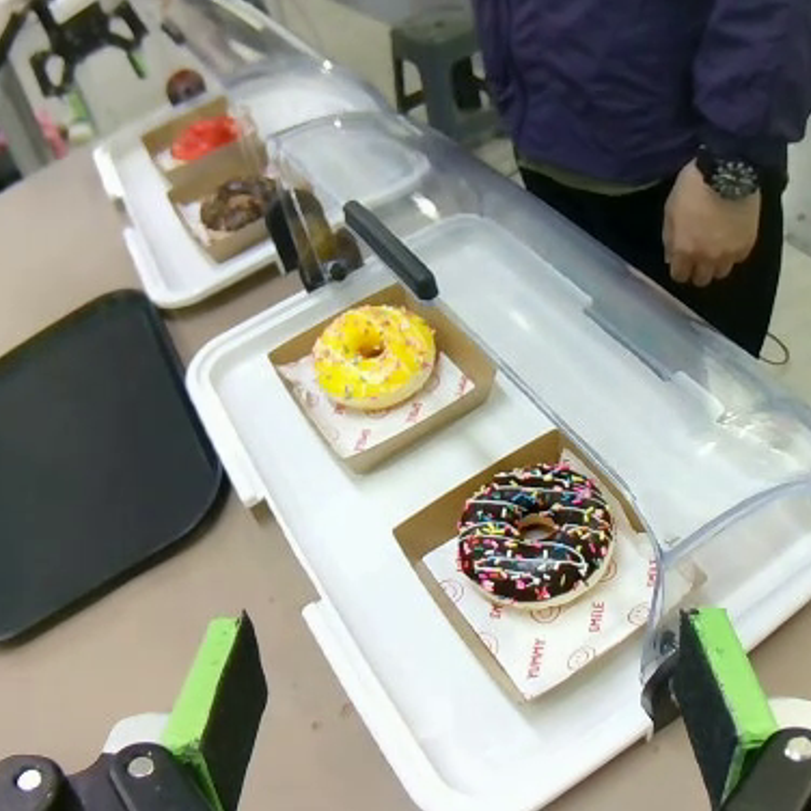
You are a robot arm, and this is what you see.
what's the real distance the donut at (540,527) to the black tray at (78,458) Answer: 41.1 centimeters.
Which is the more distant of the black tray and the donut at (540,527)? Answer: The black tray.
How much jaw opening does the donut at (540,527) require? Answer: 9.1 centimeters.
